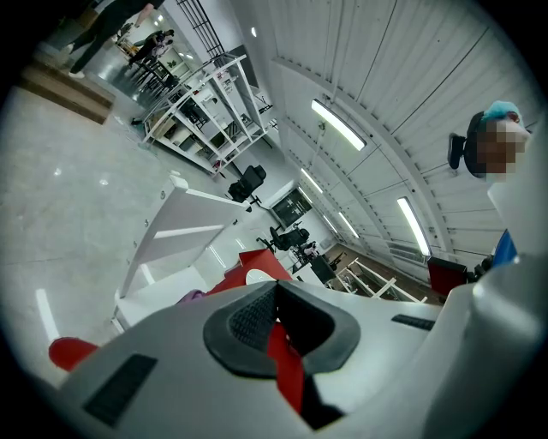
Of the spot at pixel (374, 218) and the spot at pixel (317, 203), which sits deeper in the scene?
the spot at pixel (317, 203)

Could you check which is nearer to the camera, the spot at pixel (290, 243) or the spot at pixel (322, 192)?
the spot at pixel (290, 243)

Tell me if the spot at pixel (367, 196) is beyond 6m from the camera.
no

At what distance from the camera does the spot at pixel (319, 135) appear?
~2.6m

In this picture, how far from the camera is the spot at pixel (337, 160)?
~2.8m

